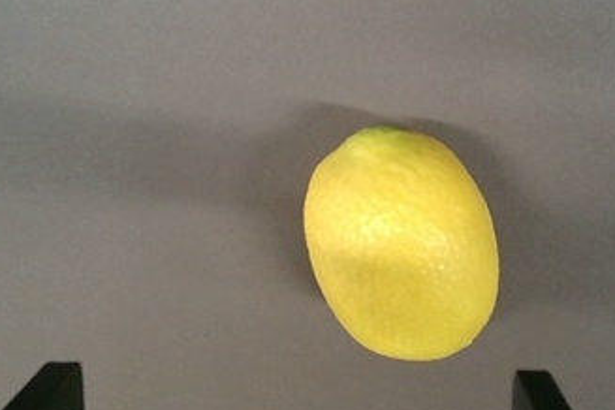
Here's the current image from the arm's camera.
1. Wider than 3.1 cm? I mean the lemon. Write 1 for yes and 0 for no.
1
